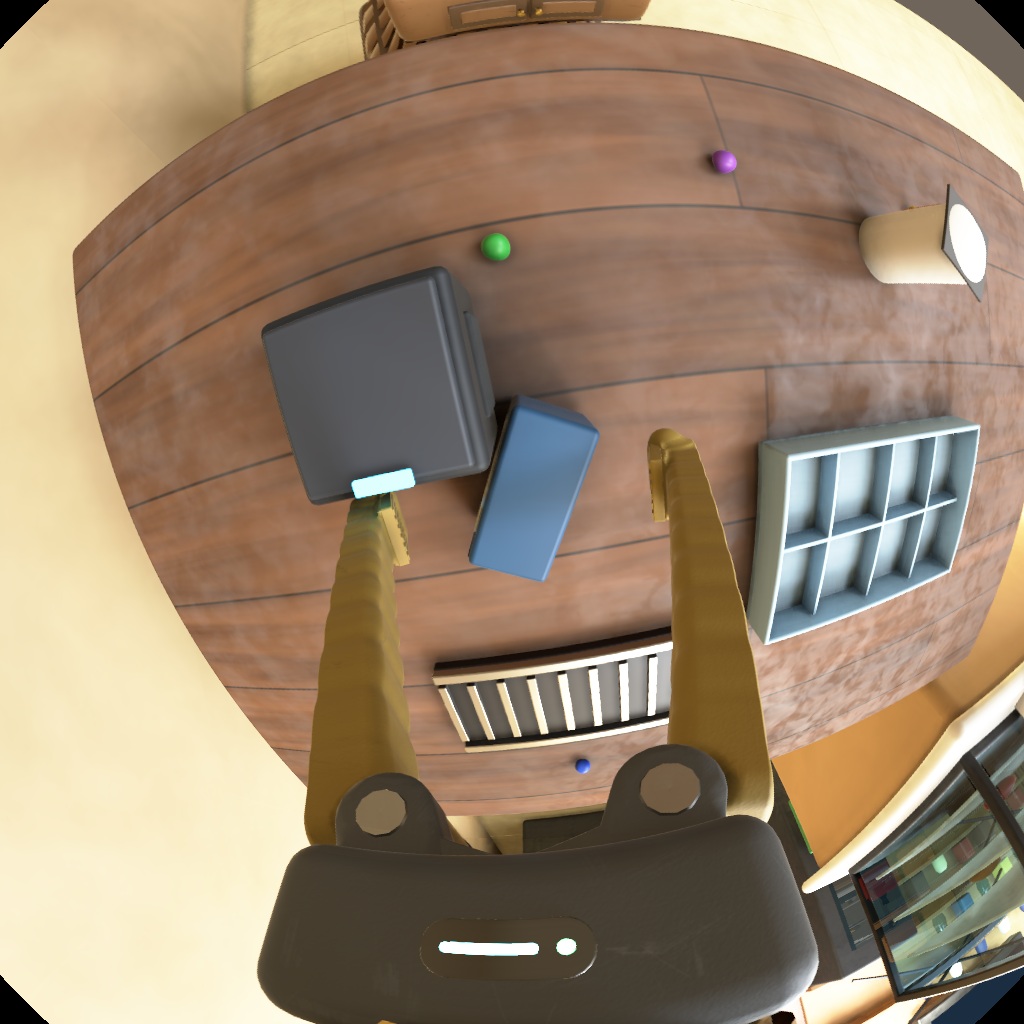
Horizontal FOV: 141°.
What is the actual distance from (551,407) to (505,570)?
4.01 inches

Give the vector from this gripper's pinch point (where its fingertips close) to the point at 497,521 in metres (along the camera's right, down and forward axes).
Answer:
(-0.014, 0.020, 0.003)

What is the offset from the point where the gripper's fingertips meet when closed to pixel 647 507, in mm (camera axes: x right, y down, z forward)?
(94, 11, 63)

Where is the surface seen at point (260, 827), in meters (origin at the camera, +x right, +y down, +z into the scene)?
(-0.522, 0.654, 0.574)

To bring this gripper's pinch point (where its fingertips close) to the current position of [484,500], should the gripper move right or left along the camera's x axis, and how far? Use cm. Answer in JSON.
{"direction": "left", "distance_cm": 2.2}

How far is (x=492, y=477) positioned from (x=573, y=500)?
0.05 meters

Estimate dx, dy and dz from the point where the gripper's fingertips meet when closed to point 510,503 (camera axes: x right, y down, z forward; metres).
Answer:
(-0.007, 0.010, -0.001)

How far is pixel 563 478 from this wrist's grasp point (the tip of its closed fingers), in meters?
0.02

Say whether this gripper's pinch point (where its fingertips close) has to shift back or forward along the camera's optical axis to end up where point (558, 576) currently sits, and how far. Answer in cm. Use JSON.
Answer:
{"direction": "forward", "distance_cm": 8.6}

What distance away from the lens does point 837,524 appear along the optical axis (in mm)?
287

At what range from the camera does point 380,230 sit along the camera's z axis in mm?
220

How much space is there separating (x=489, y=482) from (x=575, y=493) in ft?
0.16

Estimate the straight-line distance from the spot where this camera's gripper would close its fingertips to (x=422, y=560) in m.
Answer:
0.12

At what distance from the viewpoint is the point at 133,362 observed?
245mm

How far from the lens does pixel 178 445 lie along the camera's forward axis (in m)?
0.28

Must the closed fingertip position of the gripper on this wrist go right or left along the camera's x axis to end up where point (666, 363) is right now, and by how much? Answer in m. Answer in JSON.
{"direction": "right", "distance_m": 0.098}

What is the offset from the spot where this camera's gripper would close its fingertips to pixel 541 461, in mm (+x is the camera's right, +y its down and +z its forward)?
(10, -13, -11)

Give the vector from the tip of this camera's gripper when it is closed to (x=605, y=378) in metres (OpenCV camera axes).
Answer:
(0.055, -0.074, 0.027)

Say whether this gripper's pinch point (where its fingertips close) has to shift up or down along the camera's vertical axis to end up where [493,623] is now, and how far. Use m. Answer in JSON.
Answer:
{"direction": "down", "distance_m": 0.107}

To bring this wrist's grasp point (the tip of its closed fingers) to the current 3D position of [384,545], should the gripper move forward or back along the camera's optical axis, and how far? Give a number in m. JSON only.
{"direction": "back", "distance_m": 0.045}
